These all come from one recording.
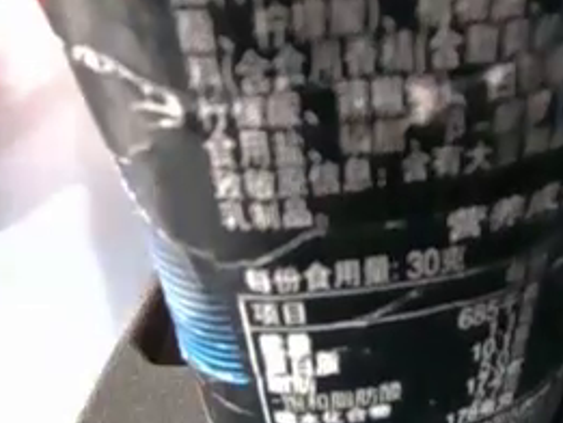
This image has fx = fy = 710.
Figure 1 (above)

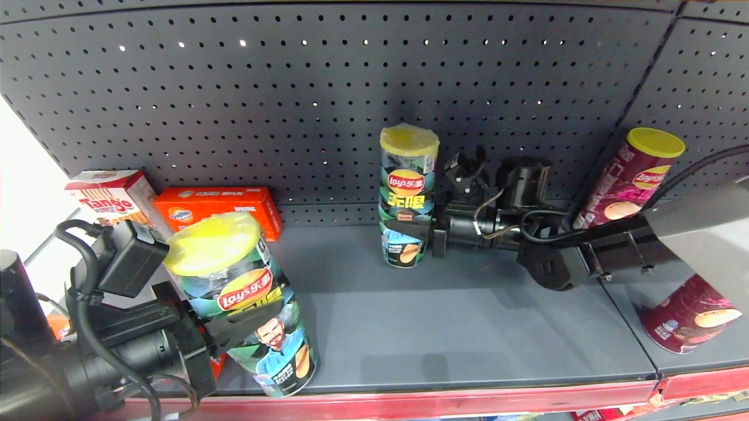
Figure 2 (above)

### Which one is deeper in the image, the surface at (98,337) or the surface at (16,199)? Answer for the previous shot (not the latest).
the surface at (16,199)

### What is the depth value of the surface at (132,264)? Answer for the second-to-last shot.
25.0 cm

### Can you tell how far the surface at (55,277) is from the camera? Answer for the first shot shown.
25.2 cm

